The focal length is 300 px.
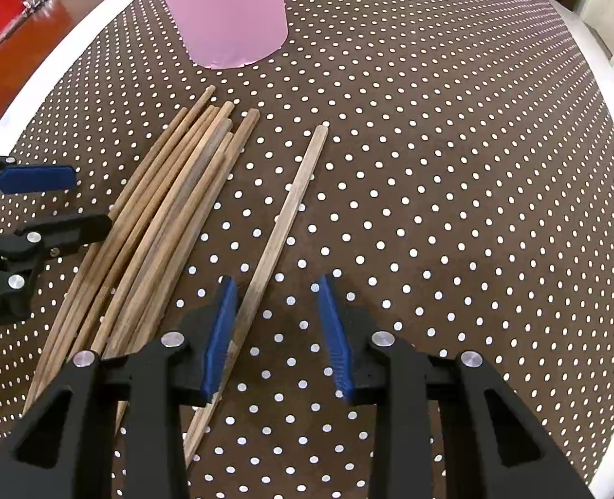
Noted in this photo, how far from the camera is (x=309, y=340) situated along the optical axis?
0.448 ft

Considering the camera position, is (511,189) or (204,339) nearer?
(204,339)

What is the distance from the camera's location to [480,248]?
14.7 centimetres

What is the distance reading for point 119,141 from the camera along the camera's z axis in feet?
0.567

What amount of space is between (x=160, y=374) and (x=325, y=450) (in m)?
0.095

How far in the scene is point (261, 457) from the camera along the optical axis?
120mm

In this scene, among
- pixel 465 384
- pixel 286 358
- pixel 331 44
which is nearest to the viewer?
pixel 465 384

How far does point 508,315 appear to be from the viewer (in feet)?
0.448

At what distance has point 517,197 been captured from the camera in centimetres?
15.3

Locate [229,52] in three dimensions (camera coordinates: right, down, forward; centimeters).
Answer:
(-5.2, -13.7, 17.3)

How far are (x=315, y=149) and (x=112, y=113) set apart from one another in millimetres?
164

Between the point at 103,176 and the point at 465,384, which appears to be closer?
the point at 465,384

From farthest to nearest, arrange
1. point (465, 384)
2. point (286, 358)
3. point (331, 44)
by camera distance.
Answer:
point (331, 44) → point (286, 358) → point (465, 384)

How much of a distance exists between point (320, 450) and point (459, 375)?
0.081 m

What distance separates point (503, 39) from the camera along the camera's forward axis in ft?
0.635

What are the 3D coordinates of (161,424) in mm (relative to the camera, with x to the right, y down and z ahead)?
(-30, 40, 53)

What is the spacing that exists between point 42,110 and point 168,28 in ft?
0.510

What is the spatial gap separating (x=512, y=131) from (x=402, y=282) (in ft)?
0.458

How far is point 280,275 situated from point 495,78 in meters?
0.223

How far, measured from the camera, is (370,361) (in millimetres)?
84

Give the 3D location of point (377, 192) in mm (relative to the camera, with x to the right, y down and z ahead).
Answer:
(38, -30, 156)

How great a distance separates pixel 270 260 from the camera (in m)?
0.145
